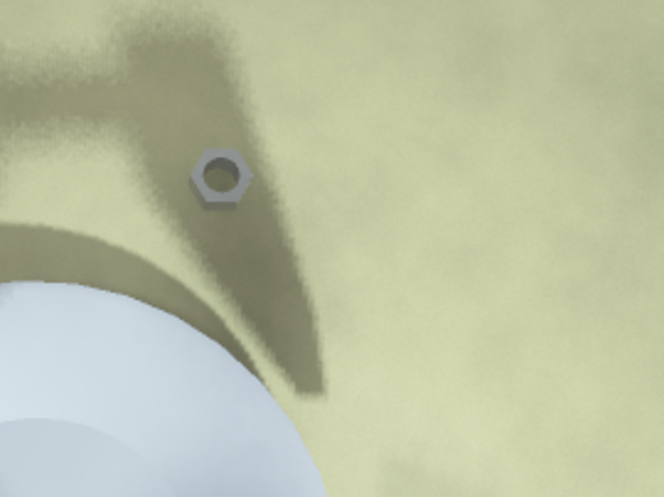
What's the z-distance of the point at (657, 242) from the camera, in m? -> I'd estimate 0.262 meters.
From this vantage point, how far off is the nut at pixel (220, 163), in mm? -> Around 229 millimeters.
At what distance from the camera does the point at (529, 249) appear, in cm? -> It's roughly 25.1 centimeters from the lens.
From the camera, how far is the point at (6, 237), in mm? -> I'd estimate 211 millimeters.
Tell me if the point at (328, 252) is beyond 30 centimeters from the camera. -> no
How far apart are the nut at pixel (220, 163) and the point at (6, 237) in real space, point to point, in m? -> Looks like 0.068 meters.
